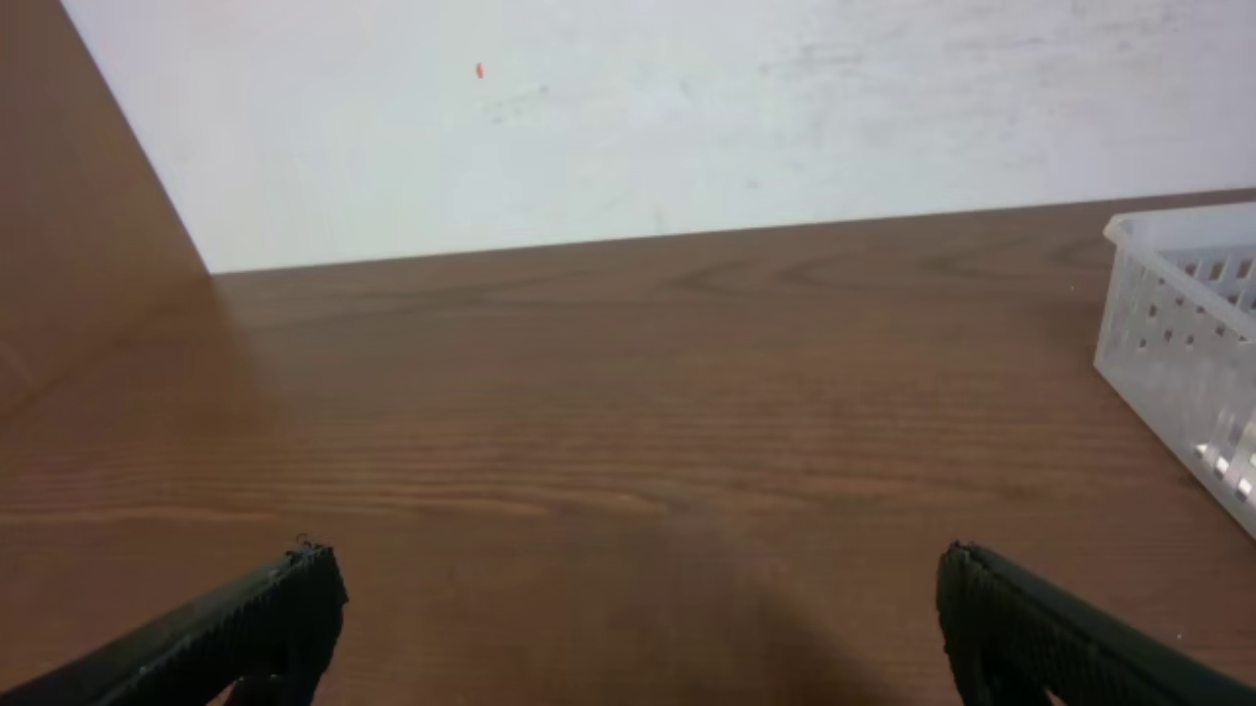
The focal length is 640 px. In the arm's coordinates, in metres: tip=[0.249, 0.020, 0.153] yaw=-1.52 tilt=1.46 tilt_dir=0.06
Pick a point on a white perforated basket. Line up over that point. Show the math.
White perforated basket: at (1174, 355)
Where the gripper would land: below the image
Offset right in the image ≈ 0.244 m
Offset up in the image ≈ 0.188 m
Image right, in the arm's axes = (cos(yaw), sin(yaw)) = (cos(-1.52), sin(-1.52)) = (0.051, -0.999)
Image up, in the arm's axes = (-sin(yaw), cos(yaw)) = (0.999, 0.051)
Move = offset right × image right + offset up × image up = 0.244 × (0.051, -0.999) + 0.188 × (0.999, 0.051) = (0.200, -0.234) m
Target = tip + move = (0.249, 0.020) + (0.200, -0.234) = (0.449, -0.214) m
Distance to move = √(0.200² + (-0.234)²) = 0.308 m
Lined up to begin with (within 0.02 m)? 0.308 ≥ 0.02, so no
